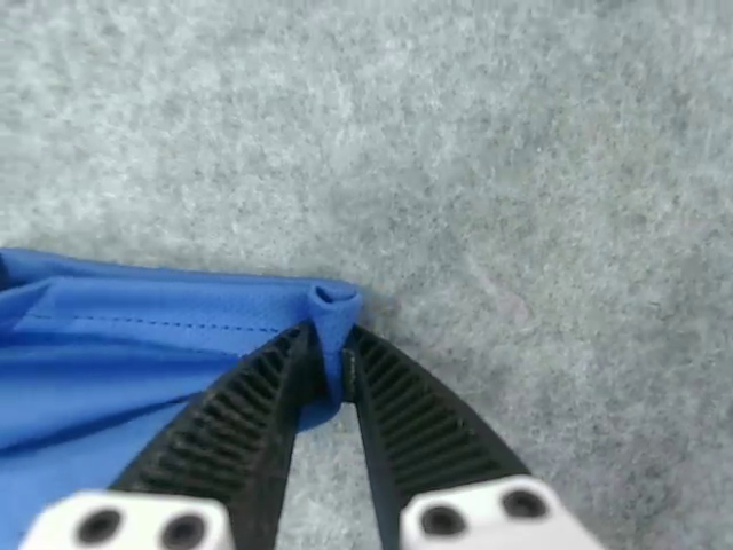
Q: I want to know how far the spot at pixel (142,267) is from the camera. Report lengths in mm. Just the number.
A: 118
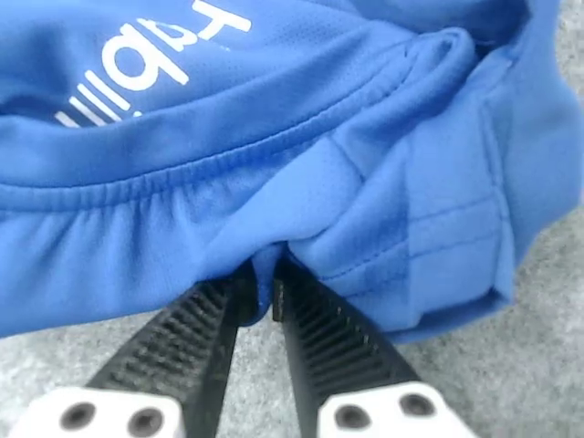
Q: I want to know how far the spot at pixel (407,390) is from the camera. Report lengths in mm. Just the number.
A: 77
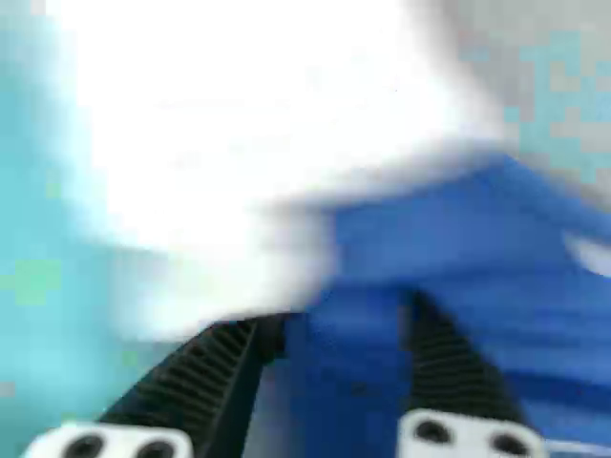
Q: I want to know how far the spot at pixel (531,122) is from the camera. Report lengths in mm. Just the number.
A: 157
